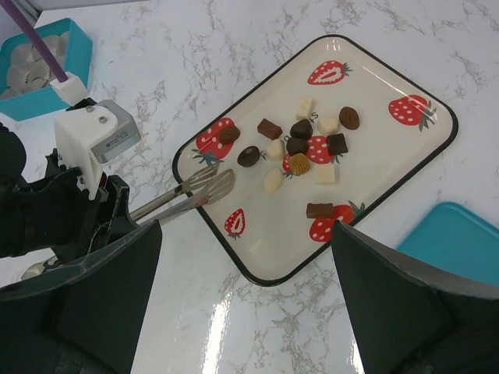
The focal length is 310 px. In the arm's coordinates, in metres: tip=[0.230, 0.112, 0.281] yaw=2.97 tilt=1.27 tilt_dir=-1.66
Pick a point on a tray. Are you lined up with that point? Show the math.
Tray: pixel (263, 230)
Spot straight below the gripper: (301, 280)
Gap right in the picture ~ -0.045 m
Gap up in the picture ~ 0.069 m
Picture right, in the arm's axes = (cos(yaw), sin(yaw)) = (cos(2.97), sin(2.97)) = (-0.985, 0.171)
Picture up, in the arm's axes = (-sin(yaw), cos(yaw)) = (-0.171, -0.985)
Move = gap right * picture right + gap up * picture up = -0.045 * (-0.985, 0.171) + 0.069 * (-0.171, -0.985) = (0.033, -0.076) m
New position = tip + move = (0.230, 0.112) + (0.033, -0.076) = (0.263, 0.036) m
Distance to move = sqrt(0.033**2 + (-0.076)**2) = 0.083 m
Lined up (within 0.02 m)? 0.083 >= 0.02, so no
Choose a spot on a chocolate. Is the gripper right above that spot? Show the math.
Chocolate: pixel (267, 128)
Spot straight below the gripper: (301, 280)
Gap right in the picture ~ -0.031 m
Gap up in the picture ~ 0.221 m
Picture right, in the arm's axes = (cos(yaw), sin(yaw)) = (cos(2.97), sin(2.97)) = (-0.985, 0.171)
Picture up, in the arm's axes = (-sin(yaw), cos(yaw)) = (-0.171, -0.985)
Move = gap right * picture right + gap up * picture up = -0.031 * (-0.985, 0.171) + 0.221 * (-0.171, -0.985) = (-0.007, -0.223) m
New position = tip + move = (0.230, 0.112) + (-0.007, -0.223) = (0.223, -0.111) m
Distance to move = sqrt((-0.007)**2 + (-0.223)**2) = 0.223 m
Lined up (within 0.02 m)? 0.223 >= 0.02, so no
